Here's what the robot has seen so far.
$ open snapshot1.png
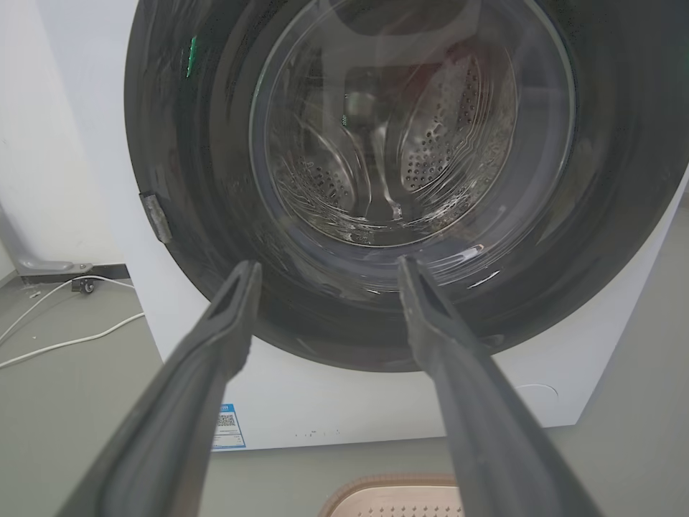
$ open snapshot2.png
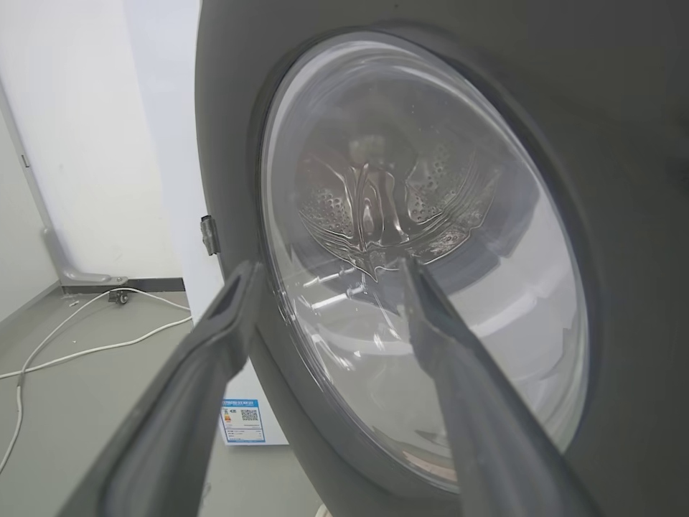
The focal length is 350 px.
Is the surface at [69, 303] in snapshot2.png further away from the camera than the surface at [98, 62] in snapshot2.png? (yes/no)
yes
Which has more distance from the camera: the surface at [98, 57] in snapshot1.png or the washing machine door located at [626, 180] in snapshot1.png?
the washing machine door located at [626, 180] in snapshot1.png
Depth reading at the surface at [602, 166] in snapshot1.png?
12.8 in
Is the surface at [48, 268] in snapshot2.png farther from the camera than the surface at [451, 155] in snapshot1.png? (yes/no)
yes
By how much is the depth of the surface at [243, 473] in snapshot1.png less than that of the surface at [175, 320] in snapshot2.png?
18.8 in
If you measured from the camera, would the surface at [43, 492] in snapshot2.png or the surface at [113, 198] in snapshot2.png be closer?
the surface at [43, 492] in snapshot2.png
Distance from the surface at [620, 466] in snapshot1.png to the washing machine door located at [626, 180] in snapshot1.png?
19.2 in
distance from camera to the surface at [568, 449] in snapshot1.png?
22.6 in
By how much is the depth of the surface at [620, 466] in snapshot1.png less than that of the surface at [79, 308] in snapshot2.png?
21.8 in
